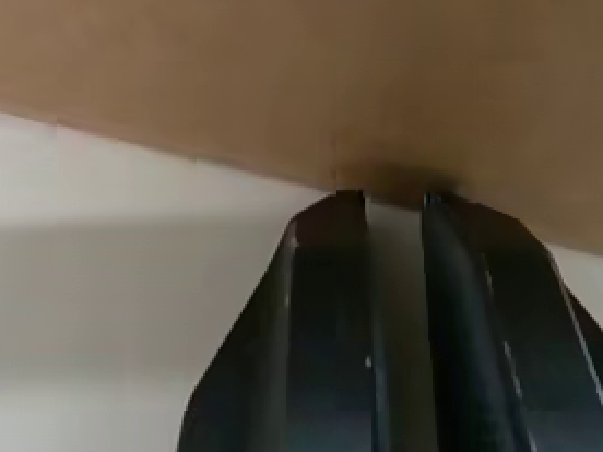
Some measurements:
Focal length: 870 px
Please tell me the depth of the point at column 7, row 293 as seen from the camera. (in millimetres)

About 101 millimetres from the camera.

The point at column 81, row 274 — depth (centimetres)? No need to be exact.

10 centimetres.

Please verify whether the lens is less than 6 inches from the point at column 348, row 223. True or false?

true

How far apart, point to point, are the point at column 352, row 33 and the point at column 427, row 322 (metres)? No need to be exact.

Roughly 0.03 metres in a straight line.

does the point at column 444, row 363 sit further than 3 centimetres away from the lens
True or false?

true

